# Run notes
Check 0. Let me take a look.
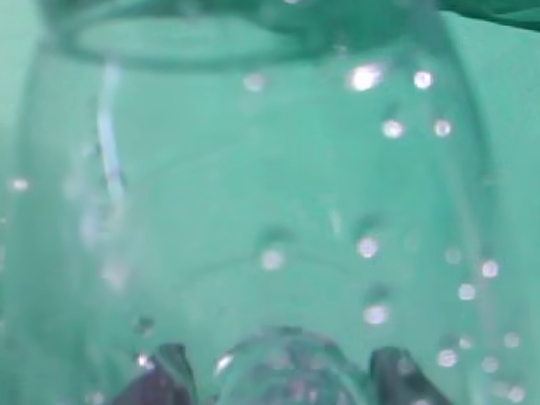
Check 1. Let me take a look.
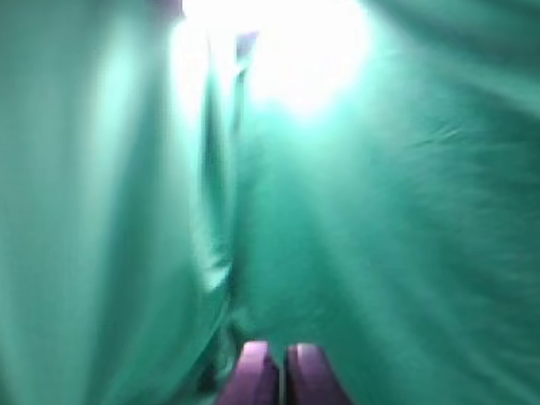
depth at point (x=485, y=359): 81 centimeters
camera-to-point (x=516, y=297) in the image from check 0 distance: 27 centimeters
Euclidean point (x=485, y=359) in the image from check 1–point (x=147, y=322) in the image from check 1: 46 centimeters
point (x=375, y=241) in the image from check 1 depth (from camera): 91 centimeters
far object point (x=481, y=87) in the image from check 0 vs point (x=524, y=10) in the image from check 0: point (x=524, y=10) in the image from check 0
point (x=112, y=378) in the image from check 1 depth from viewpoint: 99 centimeters
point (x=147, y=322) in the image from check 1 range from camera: 99 centimeters
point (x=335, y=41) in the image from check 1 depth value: 91 centimeters
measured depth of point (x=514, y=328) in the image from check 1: 78 centimeters
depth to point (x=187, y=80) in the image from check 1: 97 centimeters
